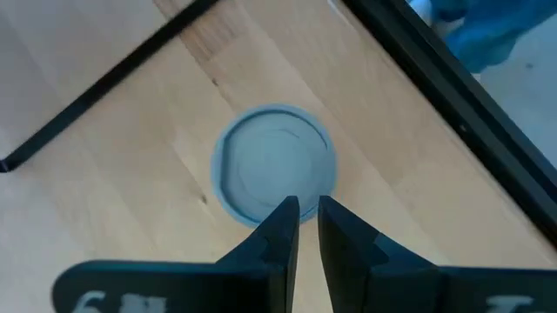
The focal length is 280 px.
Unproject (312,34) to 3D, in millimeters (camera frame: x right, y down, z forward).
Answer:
(20, -80, 180)

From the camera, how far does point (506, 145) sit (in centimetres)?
16.0

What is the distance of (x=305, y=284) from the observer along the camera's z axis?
17.1 cm

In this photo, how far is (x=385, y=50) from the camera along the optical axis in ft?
0.570

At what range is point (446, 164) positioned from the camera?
16.7cm

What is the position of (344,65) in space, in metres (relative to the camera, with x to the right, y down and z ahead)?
(0.040, -0.059, 0.176)

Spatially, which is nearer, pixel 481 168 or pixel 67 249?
pixel 481 168

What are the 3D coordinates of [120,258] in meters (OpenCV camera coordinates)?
(-0.107, 0.066, 0.186)

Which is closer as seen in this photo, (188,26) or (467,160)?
(467,160)

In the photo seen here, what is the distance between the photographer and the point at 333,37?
178mm

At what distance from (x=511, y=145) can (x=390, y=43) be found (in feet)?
0.300

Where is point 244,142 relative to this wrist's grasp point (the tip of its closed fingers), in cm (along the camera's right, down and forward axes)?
(-2.9, -2.8, 3.3)

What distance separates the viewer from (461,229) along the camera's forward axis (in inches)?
6.45

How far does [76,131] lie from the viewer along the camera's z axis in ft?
0.644

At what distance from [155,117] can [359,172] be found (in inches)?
5.47

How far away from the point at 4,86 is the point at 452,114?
308 mm

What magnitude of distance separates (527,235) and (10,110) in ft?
1.152

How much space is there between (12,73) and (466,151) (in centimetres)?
31.6

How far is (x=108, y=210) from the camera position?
0.621ft

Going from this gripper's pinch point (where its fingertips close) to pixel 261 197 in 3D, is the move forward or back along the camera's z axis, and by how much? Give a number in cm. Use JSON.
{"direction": "forward", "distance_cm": 3.1}

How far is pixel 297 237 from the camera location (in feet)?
0.256

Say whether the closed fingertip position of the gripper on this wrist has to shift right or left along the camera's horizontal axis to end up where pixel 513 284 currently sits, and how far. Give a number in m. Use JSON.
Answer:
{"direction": "right", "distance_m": 0.019}

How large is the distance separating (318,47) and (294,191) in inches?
3.85

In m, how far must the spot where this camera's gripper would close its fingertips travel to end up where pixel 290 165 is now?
0.035

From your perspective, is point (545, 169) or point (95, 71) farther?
point (95, 71)
